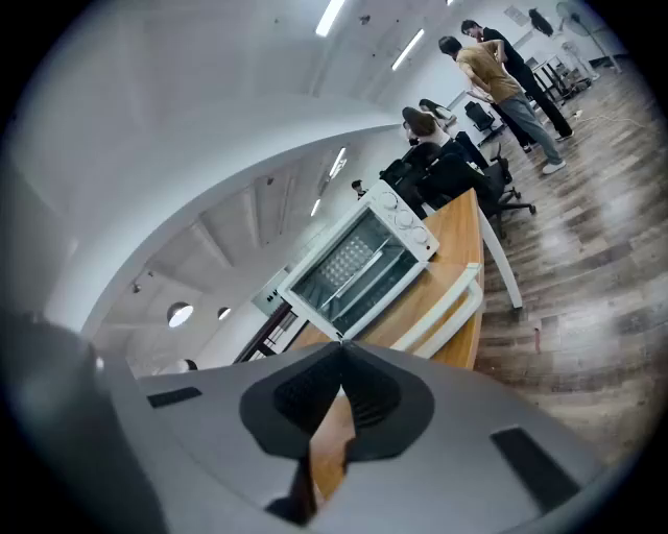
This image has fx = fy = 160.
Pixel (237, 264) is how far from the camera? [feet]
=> 17.3ft or so.
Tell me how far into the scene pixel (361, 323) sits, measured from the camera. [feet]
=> I'd estimate 1.4ft.
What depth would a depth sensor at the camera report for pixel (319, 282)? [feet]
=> The depth is 2.1ft.
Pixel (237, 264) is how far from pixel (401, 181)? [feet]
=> About 19.4ft apart.
